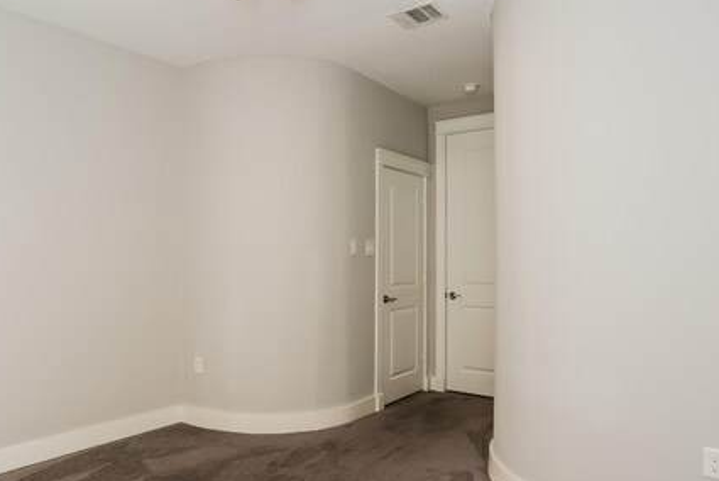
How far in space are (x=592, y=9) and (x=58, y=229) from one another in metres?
3.23

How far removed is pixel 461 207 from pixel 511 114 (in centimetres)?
230

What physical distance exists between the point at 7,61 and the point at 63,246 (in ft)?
3.74

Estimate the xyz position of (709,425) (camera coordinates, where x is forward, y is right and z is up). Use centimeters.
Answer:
(228, 137, -73)

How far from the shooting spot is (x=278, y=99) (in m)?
4.16

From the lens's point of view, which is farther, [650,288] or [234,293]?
[234,293]

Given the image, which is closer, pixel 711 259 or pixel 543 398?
pixel 711 259

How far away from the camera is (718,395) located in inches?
89.1

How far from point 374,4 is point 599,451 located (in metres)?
2.61

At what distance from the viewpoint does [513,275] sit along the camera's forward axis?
9.75ft

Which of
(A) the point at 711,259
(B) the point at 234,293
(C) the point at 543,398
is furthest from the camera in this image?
(B) the point at 234,293

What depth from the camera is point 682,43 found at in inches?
93.5

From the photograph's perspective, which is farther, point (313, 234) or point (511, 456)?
point (313, 234)

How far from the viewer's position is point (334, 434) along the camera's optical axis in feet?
13.0

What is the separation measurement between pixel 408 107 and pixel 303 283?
207cm

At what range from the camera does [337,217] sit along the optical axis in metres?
4.30

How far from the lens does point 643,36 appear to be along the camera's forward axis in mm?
2467

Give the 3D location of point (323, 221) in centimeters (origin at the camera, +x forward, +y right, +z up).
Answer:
(422, -27, 14)

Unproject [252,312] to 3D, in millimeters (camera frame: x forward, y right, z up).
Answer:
(4111, -788, -529)

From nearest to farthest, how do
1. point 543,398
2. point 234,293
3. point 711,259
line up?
point 711,259 → point 543,398 → point 234,293

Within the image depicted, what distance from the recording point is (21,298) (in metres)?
3.30

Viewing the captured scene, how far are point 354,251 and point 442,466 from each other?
5.67 ft

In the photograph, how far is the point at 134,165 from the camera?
3.98 metres
